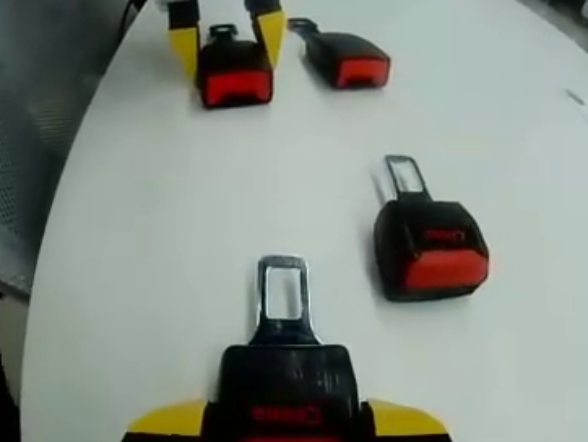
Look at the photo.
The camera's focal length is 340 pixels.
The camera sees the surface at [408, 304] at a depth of 161 millimeters.
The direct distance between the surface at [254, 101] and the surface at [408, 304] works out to 172 millimeters.
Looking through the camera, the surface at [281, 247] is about 174 millimeters away.
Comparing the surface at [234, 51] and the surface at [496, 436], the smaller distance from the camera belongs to the surface at [496, 436].
